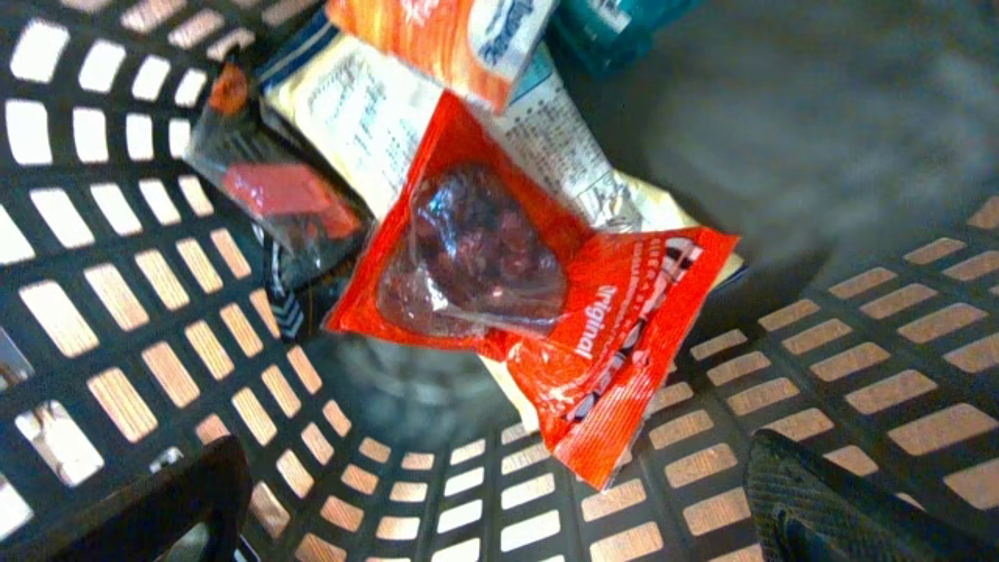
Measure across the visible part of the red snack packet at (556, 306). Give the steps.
True span ~ 12.5 cm
Endpoints: (386, 219), (668, 364)
Apparent span = sqrt((668 - 386)**2 + (364 - 219)**2) = 317 px
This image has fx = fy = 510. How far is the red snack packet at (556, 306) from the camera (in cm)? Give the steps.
Distance from the camera = focal length * true span / apparent span = 510 * 12.5 / 317 = 20.1 cm
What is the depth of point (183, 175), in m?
0.241
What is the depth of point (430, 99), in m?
0.214
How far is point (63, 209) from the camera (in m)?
0.183
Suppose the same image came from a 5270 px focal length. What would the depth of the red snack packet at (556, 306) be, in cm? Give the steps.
Distance from the camera = focal length * true span / apparent span = 5270 * 12.5 / 317 = 207.8 cm
